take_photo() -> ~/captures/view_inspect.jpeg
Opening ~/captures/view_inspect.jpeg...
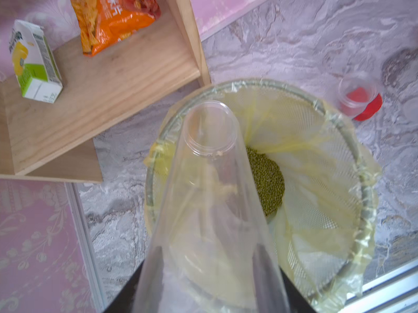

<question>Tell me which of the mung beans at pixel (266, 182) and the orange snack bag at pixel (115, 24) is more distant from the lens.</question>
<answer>the mung beans</answer>
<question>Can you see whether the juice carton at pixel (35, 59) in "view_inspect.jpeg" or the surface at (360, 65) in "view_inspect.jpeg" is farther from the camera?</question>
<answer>the surface at (360, 65) in "view_inspect.jpeg"</answer>
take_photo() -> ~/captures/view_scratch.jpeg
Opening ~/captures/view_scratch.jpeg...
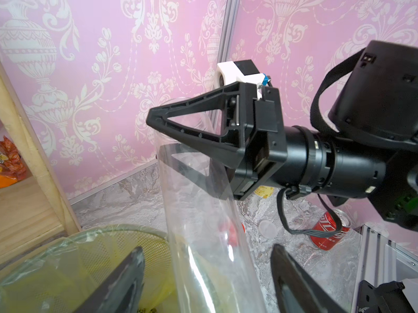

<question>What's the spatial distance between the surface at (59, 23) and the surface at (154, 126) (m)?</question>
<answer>0.424 meters</answer>
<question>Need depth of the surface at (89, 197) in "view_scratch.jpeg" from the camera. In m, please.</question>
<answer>0.556 meters</answer>
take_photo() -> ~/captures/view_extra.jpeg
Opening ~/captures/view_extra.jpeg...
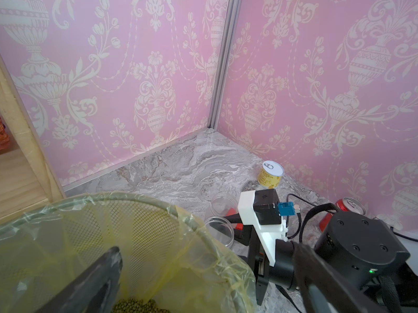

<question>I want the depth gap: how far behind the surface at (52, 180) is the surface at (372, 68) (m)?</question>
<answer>0.254 meters</answer>
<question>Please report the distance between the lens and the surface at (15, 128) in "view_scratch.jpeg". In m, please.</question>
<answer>0.175 meters</answer>
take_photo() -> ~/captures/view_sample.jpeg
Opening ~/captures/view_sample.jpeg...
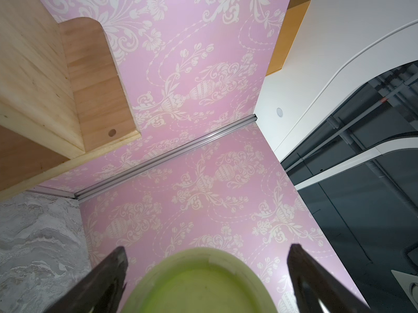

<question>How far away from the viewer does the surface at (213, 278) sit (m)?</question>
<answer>0.098 meters</answer>
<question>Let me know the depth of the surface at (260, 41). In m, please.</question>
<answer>0.544 meters</answer>
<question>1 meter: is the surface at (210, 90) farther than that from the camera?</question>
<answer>no</answer>
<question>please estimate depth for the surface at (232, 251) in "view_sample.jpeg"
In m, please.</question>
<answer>0.769 meters</answer>
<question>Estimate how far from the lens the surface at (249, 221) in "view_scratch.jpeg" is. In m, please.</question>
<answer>0.574 meters</answer>
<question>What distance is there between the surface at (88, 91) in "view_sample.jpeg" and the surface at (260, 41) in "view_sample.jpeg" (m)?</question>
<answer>0.535 meters</answer>
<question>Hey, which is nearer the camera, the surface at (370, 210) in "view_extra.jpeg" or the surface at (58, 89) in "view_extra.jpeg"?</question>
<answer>the surface at (58, 89) in "view_extra.jpeg"</answer>
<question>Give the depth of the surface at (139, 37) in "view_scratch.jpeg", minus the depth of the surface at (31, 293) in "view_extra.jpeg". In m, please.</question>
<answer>0.304 meters</answer>
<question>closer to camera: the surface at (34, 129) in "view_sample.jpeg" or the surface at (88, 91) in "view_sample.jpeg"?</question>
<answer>the surface at (34, 129) in "view_sample.jpeg"</answer>
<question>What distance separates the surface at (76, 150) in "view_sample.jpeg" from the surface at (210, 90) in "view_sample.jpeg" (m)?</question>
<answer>0.541 meters</answer>
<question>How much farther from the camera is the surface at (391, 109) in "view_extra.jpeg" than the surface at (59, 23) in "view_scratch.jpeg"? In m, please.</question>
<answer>0.126 meters</answer>
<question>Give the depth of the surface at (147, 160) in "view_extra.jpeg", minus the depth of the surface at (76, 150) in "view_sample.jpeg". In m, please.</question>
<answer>0.480 meters</answer>
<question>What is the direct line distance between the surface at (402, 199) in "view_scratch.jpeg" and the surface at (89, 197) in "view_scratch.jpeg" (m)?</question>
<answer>0.682 meters</answer>
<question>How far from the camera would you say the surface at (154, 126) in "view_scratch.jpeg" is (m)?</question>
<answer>0.132 meters</answer>
